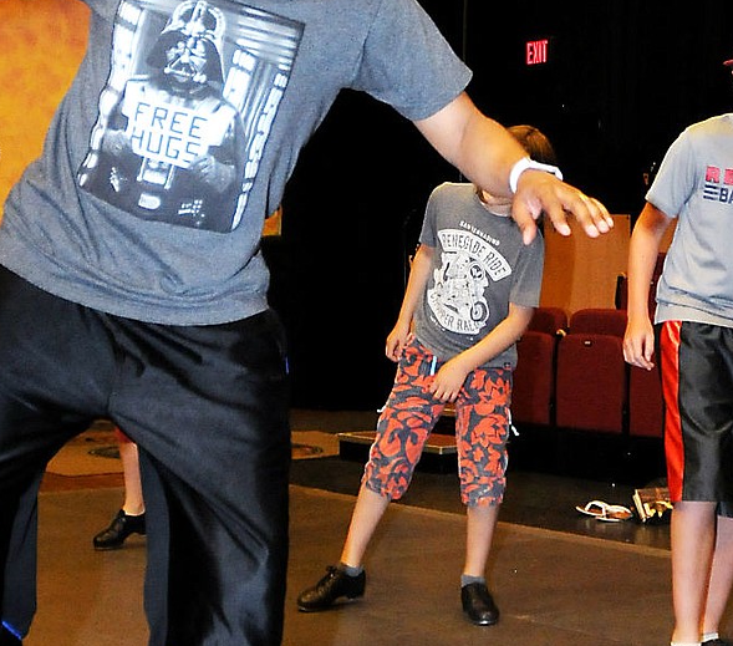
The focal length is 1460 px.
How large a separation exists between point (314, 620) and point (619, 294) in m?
5.43

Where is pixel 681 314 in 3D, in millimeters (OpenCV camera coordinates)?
(829, -23, 3858)

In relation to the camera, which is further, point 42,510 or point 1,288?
point 42,510

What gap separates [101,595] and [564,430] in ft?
12.4

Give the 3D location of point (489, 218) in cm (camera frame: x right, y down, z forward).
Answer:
(38, -33, 458)

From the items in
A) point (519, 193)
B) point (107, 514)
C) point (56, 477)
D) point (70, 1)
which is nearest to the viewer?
point (519, 193)

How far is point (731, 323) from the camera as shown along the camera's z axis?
150 inches

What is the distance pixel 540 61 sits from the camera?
1170cm

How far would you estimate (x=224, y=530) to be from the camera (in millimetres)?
2170

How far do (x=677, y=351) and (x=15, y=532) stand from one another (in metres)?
2.09

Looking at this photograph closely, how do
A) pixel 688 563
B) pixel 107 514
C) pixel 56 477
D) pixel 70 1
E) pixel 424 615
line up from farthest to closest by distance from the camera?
pixel 70 1
pixel 56 477
pixel 107 514
pixel 424 615
pixel 688 563

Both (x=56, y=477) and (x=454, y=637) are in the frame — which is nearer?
(x=454, y=637)

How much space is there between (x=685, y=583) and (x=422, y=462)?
14.7 ft

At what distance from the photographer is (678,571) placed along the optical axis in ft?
12.5

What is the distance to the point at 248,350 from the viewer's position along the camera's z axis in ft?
7.22

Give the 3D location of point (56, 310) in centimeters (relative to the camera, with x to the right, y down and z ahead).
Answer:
(-46, -2, 215)

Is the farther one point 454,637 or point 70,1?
point 70,1

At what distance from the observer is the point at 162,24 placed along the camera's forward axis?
6.97 feet

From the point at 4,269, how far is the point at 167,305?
26cm

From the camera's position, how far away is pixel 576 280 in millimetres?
11058

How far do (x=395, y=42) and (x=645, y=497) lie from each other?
4791 mm

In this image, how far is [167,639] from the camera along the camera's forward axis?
2.23 meters

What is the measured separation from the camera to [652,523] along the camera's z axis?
21.8 ft
